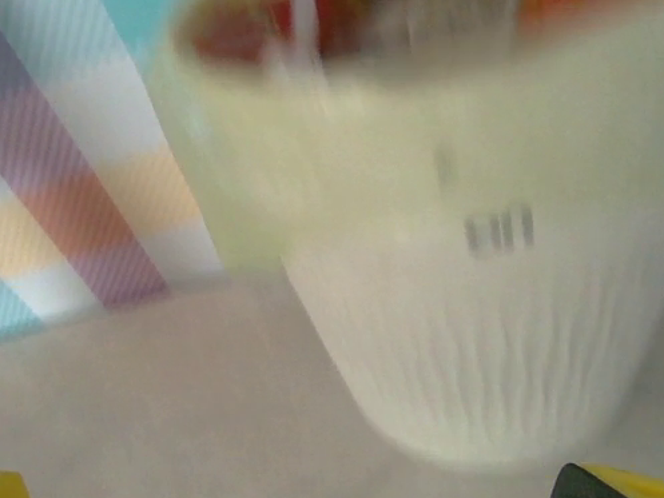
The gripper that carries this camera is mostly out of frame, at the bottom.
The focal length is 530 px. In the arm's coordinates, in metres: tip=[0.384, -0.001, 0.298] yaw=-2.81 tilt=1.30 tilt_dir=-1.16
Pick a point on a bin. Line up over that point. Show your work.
Bin: pixel (489, 283)
Going straight down, the gripper lands: below the picture
Gap right in the picture ≈ 0.063 m
Gap up in the picture ≈ 0.114 m
Picture right, in the arm's axes = (cos(yaw), sin(yaw)) = (cos(-2.81), sin(-2.81)) = (-0.946, -0.326)
Picture up, in the arm's axes = (-sin(yaw), cos(yaw)) = (0.326, -0.946)
Move = gap right × picture right + gap up × picture up = 0.063 × (-0.946, -0.326) + 0.114 × (0.326, -0.946) = (-0.022, -0.128) m
Goal = tip + move = (0.384, -0.001) + (-0.022, -0.128) = (0.362, -0.129) m
Distance to move = √((-0.022)² + (-0.128)²) = 0.130 m
Lined up already (within 0.02 m)? 0.130 ≥ 0.02, so no
